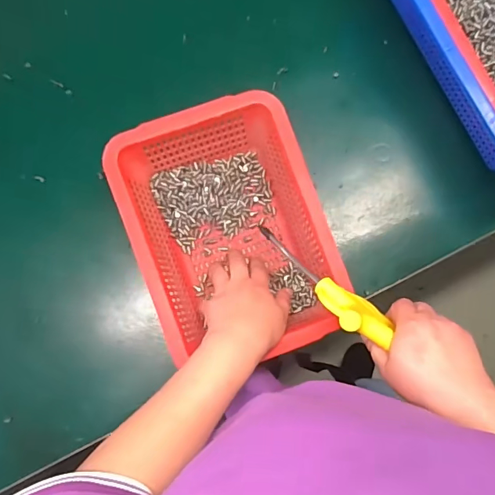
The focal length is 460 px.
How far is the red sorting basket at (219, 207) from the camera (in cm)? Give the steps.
Endpoints: (184, 109), (275, 356)
Actual span ≈ 29.5 cm
Span in pixels = √((275 - 184)² + (356 - 109)²) = 263 px
Distance = focal length × actual span / span in pixels = 460 × 29.5 / 263 = 51.6 cm
